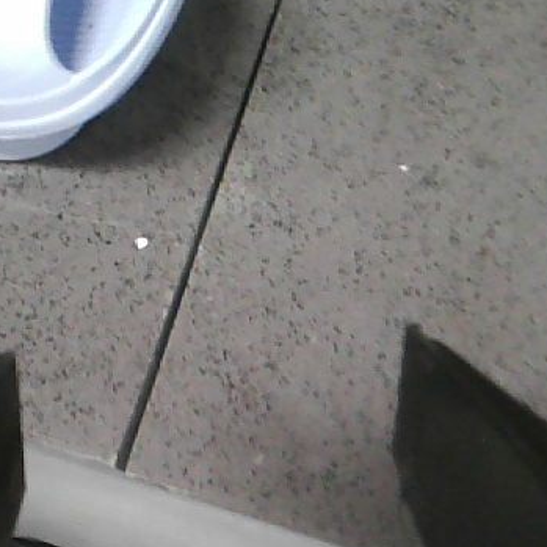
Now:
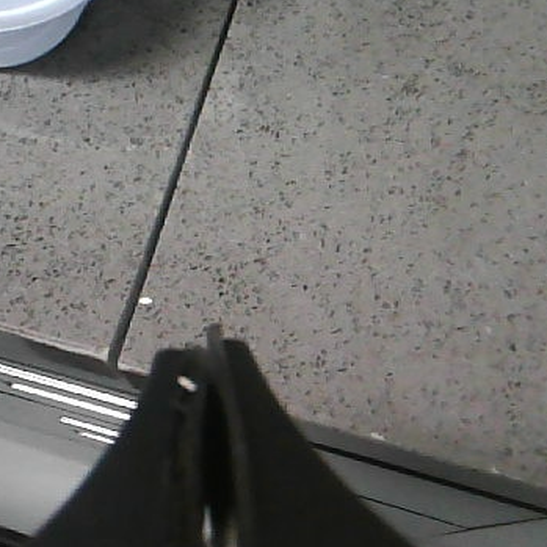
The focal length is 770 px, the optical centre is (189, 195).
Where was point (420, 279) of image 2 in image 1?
hidden
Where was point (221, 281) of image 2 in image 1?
[231, 386]
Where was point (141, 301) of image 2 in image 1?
[150, 406]
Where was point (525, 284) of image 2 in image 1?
[545, 396]
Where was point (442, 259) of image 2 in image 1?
hidden
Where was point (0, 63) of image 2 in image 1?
[13, 156]
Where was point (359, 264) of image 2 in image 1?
[372, 370]
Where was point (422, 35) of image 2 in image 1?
[443, 123]
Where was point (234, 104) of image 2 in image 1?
[246, 196]
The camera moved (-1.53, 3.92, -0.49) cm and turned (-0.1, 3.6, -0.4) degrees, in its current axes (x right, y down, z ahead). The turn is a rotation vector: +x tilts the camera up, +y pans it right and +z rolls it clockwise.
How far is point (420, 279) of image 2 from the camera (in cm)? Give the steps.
Same point in image 1: hidden, so can't triangulate
Depth by eye ≈ 29.0 cm
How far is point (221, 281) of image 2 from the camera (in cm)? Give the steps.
Same point in image 1: (231, 386)
Lens distortion: small
Corrected for the turn = (231, 386) rotated by (0.1, -3.6, 0.4) degrees = (181, 384)
Shift in y = 384 − 281 = 103 px
Pixels from centre = 384 − 195 = 189 px
Depth = (focal length × move down − pixels from centre × move ahead) / shift = (770 × 3.92 − 189 × (-0.49)) / 103 = (3018.4 − (-92.61)) / 103 = 3111.01 / 103 = 30.2 cm
